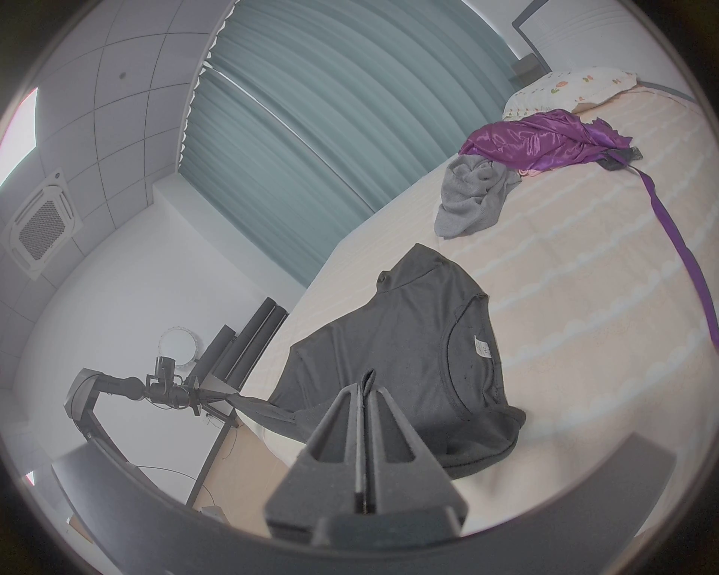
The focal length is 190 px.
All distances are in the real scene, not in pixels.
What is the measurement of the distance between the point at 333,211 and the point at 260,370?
61.90 inches

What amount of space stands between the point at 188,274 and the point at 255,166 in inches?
60.10

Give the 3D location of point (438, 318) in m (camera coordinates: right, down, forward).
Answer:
(0.119, 0.047, 0.277)

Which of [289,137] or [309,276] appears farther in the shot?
[309,276]

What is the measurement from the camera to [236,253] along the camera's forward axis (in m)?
2.308

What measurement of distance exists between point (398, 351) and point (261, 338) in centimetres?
227.7

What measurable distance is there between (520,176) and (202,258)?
2.926 metres

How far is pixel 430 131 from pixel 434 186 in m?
0.779

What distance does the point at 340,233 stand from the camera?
2.007 metres

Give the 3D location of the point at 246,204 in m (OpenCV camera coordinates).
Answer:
(-1.401, -1.027, 2.094)

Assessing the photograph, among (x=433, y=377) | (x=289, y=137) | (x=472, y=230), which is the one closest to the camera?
(x=433, y=377)

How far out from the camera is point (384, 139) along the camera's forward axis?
1.266 meters

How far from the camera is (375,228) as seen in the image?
1046 mm

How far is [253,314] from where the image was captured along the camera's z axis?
7.543ft

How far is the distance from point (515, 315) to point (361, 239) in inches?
38.64

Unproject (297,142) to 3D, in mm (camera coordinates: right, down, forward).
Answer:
(-550, -1296, 1437)

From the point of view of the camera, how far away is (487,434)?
12.4 cm

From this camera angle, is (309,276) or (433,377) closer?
(433,377)

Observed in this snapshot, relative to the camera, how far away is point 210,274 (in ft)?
6.787

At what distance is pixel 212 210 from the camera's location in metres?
2.191

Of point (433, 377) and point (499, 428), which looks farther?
point (433, 377)

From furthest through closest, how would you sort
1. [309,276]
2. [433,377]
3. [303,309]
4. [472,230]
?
[309,276] → [303,309] → [472,230] → [433,377]

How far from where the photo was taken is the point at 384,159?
1374 mm
